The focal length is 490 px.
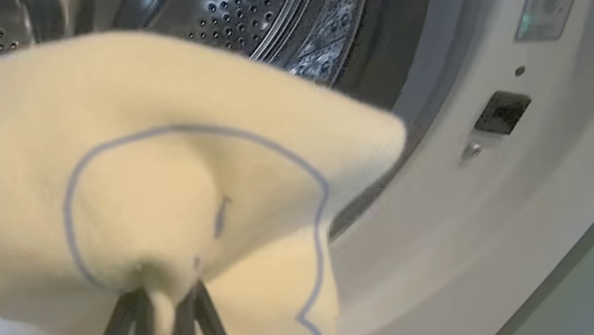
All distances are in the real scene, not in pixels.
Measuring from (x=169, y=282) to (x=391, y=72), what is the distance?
210 mm

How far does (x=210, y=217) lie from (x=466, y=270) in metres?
0.28

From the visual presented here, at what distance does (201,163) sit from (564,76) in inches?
9.76

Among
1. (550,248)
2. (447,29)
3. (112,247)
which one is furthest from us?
(550,248)

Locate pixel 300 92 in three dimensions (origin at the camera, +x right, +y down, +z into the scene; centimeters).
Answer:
(0.0, -1.5, 10.2)

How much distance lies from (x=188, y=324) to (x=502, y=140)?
0.849 feet

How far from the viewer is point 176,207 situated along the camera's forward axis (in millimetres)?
90

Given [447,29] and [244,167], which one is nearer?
[244,167]

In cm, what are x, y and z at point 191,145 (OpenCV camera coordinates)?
(-2.0, -0.4, 9.5)

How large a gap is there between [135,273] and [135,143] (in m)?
0.03

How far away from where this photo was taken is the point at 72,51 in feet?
0.30

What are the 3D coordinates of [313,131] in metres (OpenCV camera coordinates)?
(0.003, -0.007, 0.100)

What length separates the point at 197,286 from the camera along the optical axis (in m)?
0.09

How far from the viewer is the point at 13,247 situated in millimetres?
85

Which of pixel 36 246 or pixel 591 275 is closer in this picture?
pixel 36 246

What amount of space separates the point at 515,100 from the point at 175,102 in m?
0.24

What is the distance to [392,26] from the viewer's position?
272 mm

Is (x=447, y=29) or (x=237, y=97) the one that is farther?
(x=447, y=29)

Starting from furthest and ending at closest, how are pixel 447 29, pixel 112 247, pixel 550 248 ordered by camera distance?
1. pixel 550 248
2. pixel 447 29
3. pixel 112 247

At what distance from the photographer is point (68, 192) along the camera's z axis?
0.09 metres

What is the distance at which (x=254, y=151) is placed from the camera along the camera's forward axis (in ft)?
0.32

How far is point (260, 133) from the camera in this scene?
0.10 m

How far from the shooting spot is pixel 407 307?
0.35m
